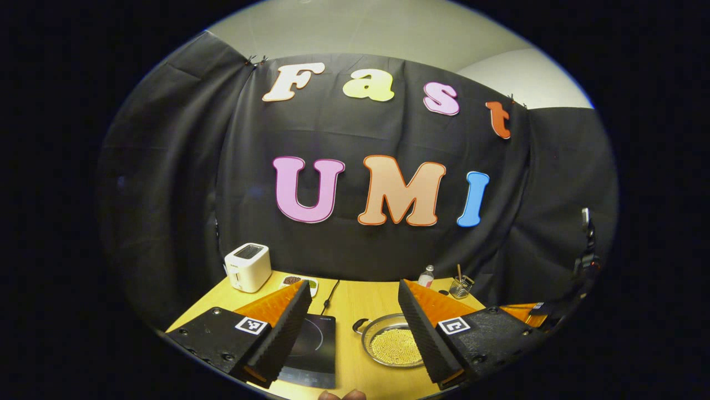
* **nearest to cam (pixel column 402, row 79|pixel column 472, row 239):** pixel column 402, row 79
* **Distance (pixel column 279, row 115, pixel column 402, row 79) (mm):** 578
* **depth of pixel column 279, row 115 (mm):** 629
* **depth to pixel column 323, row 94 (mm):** 609
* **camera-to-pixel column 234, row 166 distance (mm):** 670
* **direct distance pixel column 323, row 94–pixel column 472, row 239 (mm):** 1013
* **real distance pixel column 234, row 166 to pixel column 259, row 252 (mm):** 458
